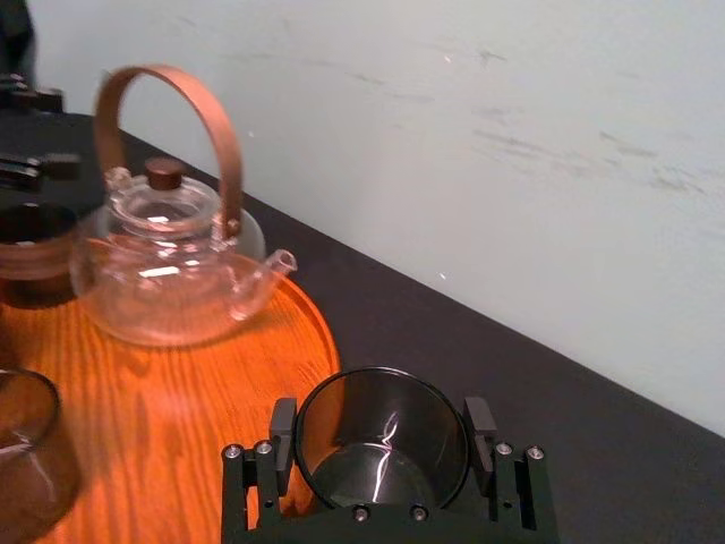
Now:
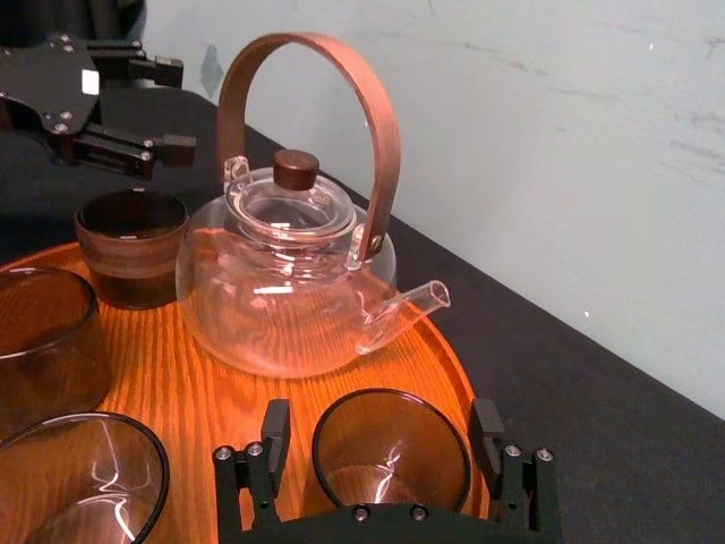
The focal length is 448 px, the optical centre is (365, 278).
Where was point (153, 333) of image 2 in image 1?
[56, 325]
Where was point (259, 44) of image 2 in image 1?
[117, 75]
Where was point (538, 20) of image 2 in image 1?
[369, 40]
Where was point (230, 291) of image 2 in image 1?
[121, 279]
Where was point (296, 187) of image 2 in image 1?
[166, 188]
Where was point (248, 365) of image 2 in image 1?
[143, 340]
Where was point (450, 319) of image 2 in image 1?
[327, 291]
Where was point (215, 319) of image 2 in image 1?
[109, 303]
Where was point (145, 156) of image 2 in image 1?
[33, 173]
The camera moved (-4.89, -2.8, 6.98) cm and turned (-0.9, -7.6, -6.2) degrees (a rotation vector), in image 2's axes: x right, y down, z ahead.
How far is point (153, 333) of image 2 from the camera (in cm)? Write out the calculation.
Match in image 1: (56, 325)
Lens distortion: small
Corrected for the turn = (56, 325) rotated by (0.9, 7.6, 6.2) degrees = (134, 287)
Shift in y = 287 - 333 = -46 px
Pixels from centre = 287 - 278 = 9 px
Depth = (focal length * move down - pixels from centre * move ahead) / shift = (448 * (-2.8) - 9 * 6.98) / (-46) = (-1254.4 - 62.82) / (-46) = -1317.22 / (-46) = 28.6 cm
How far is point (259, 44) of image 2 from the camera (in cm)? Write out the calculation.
Match in image 1: (117, 75)
Lens distortion: small
Corrected for the turn = (117, 75) rotated by (0.9, 7.6, 6.2) degrees = (210, 57)
Shift in x = 210 - 259 = -49 px
Pixels from centre = 210 - 365 = -155 px
Depth = (focal length * move right - pixels from centre * move ahead) / shift = (448 * (-4.89) - (-155) * 6.98) / (-49) = (-2190.72 - (-1081.9)) / (-49) = -1108.82 / (-49) = 22.6 cm
